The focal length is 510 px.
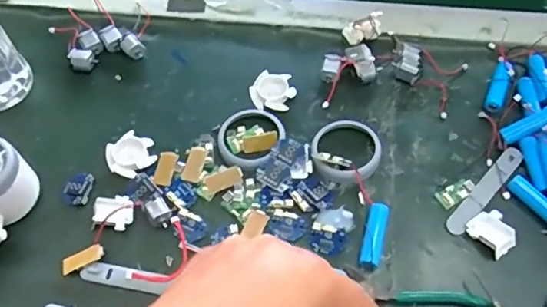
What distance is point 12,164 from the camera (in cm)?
39.2

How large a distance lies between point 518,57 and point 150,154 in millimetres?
351

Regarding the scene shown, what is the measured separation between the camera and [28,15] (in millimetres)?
538

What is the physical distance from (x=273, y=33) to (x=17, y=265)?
1.017ft

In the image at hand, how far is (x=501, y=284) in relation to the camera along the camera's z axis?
380 millimetres

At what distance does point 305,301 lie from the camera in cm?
25.4

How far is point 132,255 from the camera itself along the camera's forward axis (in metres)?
0.40

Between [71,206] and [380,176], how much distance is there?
259 millimetres

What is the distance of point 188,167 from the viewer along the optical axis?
0.44 m

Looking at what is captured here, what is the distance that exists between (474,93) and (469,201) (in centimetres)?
11.3

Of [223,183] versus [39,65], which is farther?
[39,65]

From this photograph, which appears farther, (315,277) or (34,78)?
(34,78)

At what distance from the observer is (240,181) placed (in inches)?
16.89

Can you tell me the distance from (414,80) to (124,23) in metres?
0.29

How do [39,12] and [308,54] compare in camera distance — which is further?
[39,12]

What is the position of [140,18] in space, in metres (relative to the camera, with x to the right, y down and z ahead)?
(-0.135, -0.138, 0.523)

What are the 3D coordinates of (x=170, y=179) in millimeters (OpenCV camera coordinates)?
(-87, 22, 435)

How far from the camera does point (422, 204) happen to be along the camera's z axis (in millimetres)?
414

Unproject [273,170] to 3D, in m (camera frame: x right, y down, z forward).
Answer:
(0.000, 0.014, 0.424)

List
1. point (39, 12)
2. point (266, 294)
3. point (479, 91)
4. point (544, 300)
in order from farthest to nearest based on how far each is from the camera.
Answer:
1. point (39, 12)
2. point (479, 91)
3. point (544, 300)
4. point (266, 294)

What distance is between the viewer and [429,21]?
50.3cm

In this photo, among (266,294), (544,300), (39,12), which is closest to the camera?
(266,294)

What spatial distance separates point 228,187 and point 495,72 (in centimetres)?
26.2
